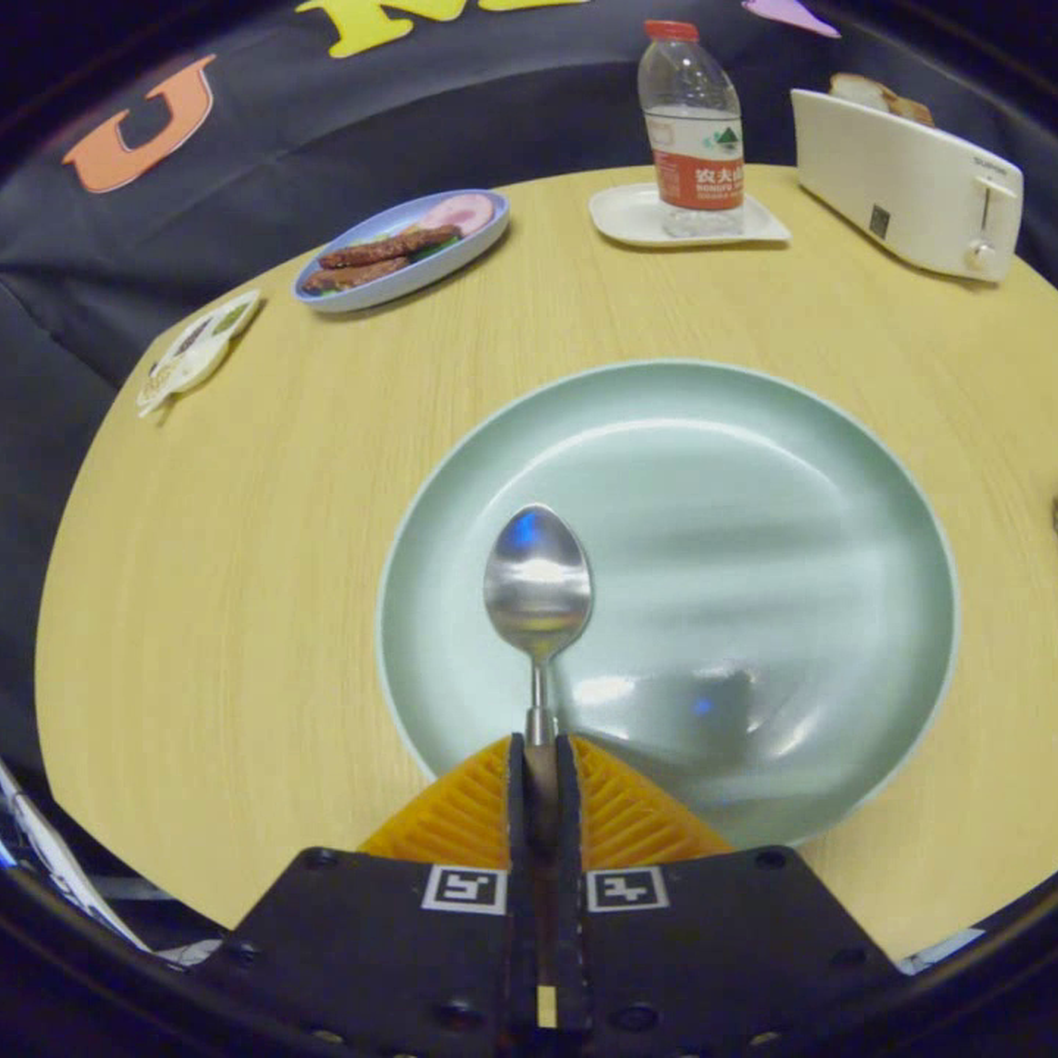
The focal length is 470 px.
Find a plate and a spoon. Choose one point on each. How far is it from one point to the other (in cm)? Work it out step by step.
Plate: at (753, 673), depth ≈ 14.7 cm
Spoon: at (538, 582), depth ≈ 17.1 cm
Difference across the image ≈ 8.2 cm
Depth difference = 17.1 - 14.7 = 2.4 cm
Distance = sqrt(difference across the image^2 + depth difference^2) = sqrt(8.2^2 + 2.4^2) = 8.5 cm
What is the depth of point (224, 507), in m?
0.252
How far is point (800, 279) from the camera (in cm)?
23.0
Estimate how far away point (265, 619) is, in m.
0.206
